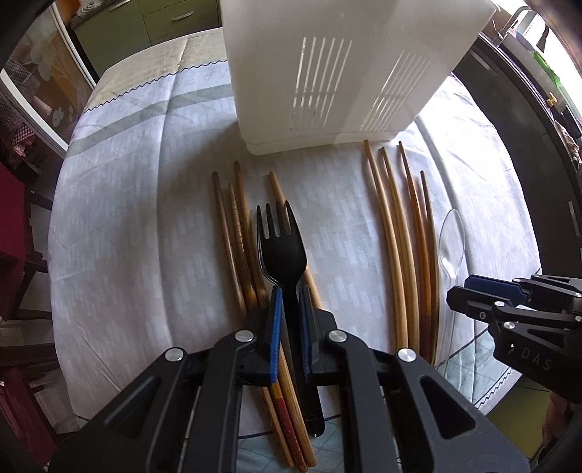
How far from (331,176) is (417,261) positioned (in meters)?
0.09

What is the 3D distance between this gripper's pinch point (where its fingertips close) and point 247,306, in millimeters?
26

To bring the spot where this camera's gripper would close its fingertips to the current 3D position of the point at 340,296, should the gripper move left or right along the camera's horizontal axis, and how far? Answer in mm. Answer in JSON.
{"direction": "right", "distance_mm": 33}

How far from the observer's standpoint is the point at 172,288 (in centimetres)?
13.0

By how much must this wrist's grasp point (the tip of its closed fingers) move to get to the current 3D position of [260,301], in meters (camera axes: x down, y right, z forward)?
(0.003, -0.017, 0.002)

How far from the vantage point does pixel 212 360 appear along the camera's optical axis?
66mm

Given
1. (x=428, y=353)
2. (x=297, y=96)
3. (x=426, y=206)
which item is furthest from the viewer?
(x=426, y=206)

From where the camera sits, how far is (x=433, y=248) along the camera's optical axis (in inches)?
5.87

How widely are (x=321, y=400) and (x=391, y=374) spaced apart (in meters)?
0.08

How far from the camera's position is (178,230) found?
139 mm

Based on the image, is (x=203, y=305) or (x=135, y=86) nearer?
(x=203, y=305)

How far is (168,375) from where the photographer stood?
0.178 feet

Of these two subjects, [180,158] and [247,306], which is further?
[180,158]

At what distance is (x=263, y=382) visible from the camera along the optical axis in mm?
66

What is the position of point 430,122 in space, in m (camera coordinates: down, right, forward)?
(-0.127, 0.155, 0.186)

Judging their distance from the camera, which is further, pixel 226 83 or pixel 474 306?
pixel 226 83

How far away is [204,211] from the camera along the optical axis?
0.472ft

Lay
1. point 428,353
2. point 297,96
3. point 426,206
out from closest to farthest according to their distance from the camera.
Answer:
point 297,96, point 428,353, point 426,206

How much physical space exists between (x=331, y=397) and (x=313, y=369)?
0.09 m

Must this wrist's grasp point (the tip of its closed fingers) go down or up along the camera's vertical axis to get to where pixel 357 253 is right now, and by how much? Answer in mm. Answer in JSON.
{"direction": "up", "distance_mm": 24}

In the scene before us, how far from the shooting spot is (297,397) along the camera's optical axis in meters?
0.12

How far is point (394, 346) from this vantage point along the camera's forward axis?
0.13 m

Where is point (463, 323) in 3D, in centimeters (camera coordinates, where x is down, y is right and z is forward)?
(7.3, 15.0, 13.9)

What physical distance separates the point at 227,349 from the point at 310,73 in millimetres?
126

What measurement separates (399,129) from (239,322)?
0.19m

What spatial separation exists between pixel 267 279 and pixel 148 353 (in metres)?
0.10

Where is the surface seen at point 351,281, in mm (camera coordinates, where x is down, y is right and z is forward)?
(28, 41, 141)
